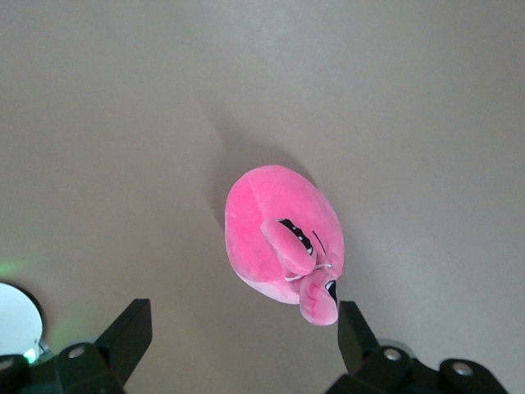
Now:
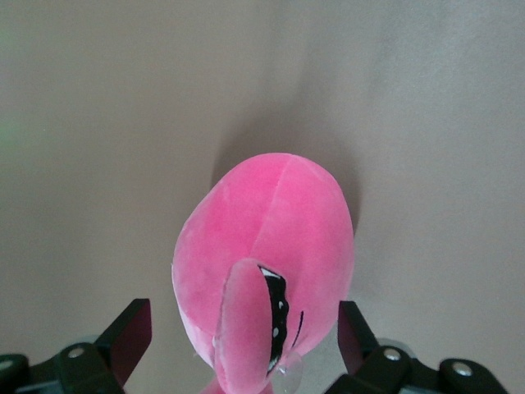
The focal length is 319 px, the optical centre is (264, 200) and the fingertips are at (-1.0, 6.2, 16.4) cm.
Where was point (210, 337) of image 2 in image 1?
[283, 279]
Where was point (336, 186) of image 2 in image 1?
[281, 167]
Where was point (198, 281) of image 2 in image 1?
[256, 260]
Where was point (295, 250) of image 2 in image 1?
[284, 207]
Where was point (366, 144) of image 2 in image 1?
[279, 136]
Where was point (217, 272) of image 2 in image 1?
[261, 247]
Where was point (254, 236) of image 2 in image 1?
[261, 217]
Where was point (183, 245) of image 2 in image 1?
[234, 255]
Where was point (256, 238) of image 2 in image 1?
[263, 217]
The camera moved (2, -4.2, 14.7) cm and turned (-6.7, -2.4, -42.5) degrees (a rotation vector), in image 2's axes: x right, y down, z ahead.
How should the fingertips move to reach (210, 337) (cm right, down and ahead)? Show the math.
Match in image 1: (283, 279)
Lens distortion: small
With the camera's turn undone = (283, 279) rotated by (6.7, 2.4, 42.5) degrees = (251, 241)
Disparity in y = 241 - 337 = -96 px
Pixels from centre = 241 - 200 = 41 px
Depth = (focal length · move down - pixels from centre · move ahead) / disparity = (319 · (-4.2) - 41 · 14.7) / (-96) = (-1339.8 - 602.7) / (-96) = -1942.5 / (-96) = 20.2 cm
Right of the camera = (x - centre x) · depth / focal length = (210 - 264) · 20.2 / 319 = -3.4 cm
Down from the camera = (y - centre y) · depth / focal length = (337 - 200) · 20.2 / 319 = 8.7 cm
From the fingertips = (right, down, depth) - fingertips = (-3.4, 8.7, 20.2) - (-1.0, 6.2, 16.4) = (-2.4, 2.5, 3.8) cm
Between the fingers? no
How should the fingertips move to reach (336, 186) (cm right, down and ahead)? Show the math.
Match in image 1: (281, 167)
Lens distortion: small
With the camera's turn undone = (281, 167) rotated by (6.7, 2.4, 42.5) degrees = (325, 157)
Disparity in y = 157 - 186 = -29 px
Pixels from centre = 157 - 200 = -43 px
Depth = (focal length · move down - pixels from centre · move ahead) / disparity = (319 · (-4.2) - (-43) · 14.7) / (-29) = (-1339.8 - (-632.1)) / (-29) = -707.7 / (-29) = 24.4 cm
Right of the camera = (x - centre x) · depth / focal length = (336 - 264) · 24.4 / 319 = 5.5 cm
Down from the camera = (y - centre y) · depth / focal length = (186 - 200) · 24.4 / 319 = -1.1 cm
From the fingertips = (right, down, depth) - fingertips = (5.5, -1.1, 24.4) - (-1.0, 6.2, 16.4) = (6.5, -7.3, 8.0) cm
Between the fingers? no
